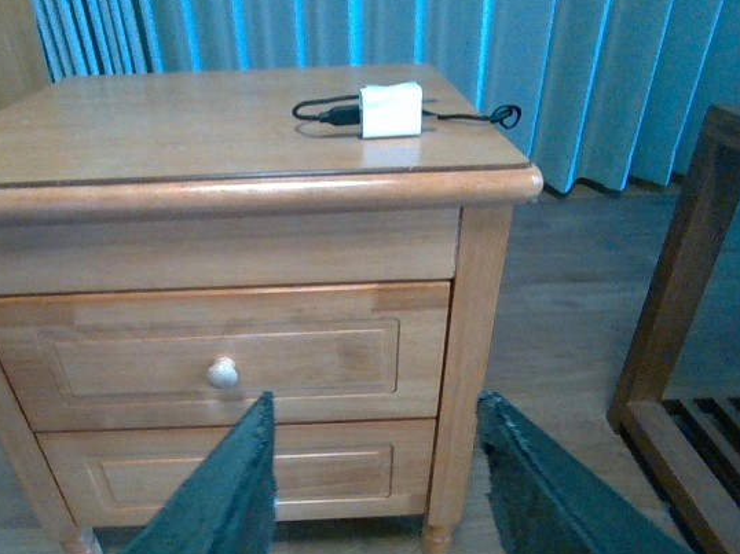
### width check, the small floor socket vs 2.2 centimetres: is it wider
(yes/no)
yes

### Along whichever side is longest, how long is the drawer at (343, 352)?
37.0 centimetres

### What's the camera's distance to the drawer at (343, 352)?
45.4 centimetres

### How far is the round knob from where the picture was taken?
44.8 centimetres

